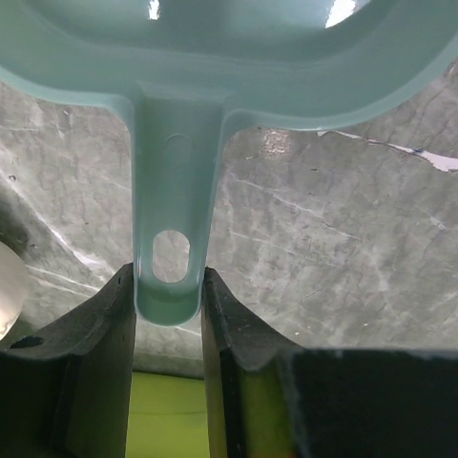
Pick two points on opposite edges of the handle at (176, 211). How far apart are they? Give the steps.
Actual span ≈ 2.5 cm
Edges: (134, 211), (212, 211)
Span in pixels = 212 - 134 = 78 px
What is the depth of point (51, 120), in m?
0.155
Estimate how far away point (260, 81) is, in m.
0.112
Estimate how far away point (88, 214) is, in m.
0.193
